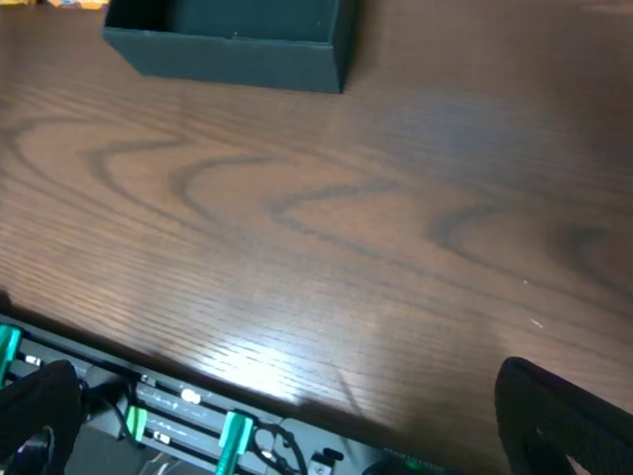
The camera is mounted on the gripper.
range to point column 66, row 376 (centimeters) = 8.8
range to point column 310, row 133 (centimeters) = 38.6
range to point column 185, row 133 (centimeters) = 40.1
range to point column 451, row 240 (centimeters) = 35.8
